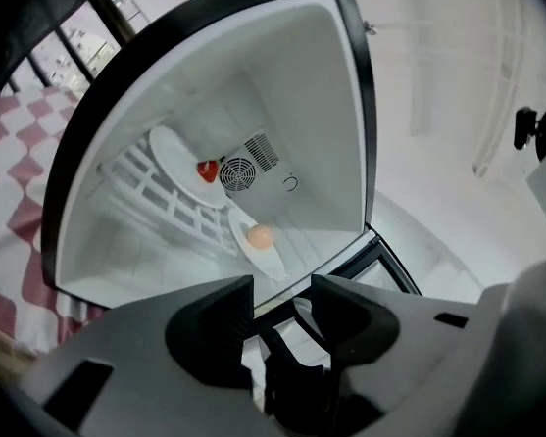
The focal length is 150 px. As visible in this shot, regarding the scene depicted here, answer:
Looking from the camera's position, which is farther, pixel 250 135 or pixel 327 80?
pixel 250 135

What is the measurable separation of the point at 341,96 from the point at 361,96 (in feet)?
0.06

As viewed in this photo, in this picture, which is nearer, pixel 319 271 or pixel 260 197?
pixel 319 271

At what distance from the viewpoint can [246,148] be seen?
285mm

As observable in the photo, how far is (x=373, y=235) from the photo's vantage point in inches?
11.06

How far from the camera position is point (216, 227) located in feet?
0.61

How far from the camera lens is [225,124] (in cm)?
23.9

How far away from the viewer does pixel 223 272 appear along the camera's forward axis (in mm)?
423

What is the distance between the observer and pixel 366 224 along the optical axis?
0.913ft

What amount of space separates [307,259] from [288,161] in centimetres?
23.8

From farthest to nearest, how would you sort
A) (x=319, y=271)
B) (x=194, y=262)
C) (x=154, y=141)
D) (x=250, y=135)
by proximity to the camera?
1. (x=194, y=262)
2. (x=319, y=271)
3. (x=250, y=135)
4. (x=154, y=141)

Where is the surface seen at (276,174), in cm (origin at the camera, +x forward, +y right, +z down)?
(35.7, 0.9, -10.9)

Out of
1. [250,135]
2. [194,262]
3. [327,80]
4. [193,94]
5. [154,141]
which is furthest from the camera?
[194,262]

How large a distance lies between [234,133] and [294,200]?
0.24 metres

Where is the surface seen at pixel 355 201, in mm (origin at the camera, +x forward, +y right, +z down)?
(219, 134, -27)

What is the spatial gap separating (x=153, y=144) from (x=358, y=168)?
237 mm

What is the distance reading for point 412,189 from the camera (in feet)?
4.52

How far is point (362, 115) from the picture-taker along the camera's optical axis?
0.330ft

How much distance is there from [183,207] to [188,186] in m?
0.03

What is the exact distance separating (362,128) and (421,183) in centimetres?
221.5

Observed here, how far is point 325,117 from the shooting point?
0.14 metres

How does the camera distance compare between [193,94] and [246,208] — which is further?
[246,208]

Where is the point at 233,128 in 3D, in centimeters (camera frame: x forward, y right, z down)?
(25.0, -7.7, -17.0)
